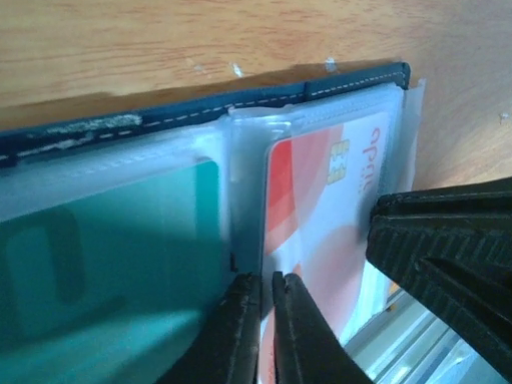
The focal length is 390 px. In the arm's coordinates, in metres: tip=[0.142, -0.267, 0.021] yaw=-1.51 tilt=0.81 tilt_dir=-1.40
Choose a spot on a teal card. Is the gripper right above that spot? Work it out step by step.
Teal card: pixel (88, 260)
Going straight down, the gripper lands at: (265, 293)
Error right in the picture ≈ -0.037 m
Error up in the picture ≈ 0.025 m
Picture right, in the arm's axes = (cos(yaw), sin(yaw)) = (cos(-1.51), sin(-1.51)) = (0.061, -0.998)
Picture up, in the arm's axes = (-sin(yaw), cos(yaw)) = (0.998, 0.061)
Move = error right × picture right + error up × picture up = -0.037 × (0.061, -0.998) + 0.025 × (0.998, 0.061) = (0.023, 0.038) m
Goal = tip + move = (0.142, -0.267) + (0.023, 0.038) = (0.165, -0.229) m
Distance to move = √(0.023² + 0.038²) = 0.044 m
Lined up (within 0.02 m)? 0.044 ≥ 0.02, so no
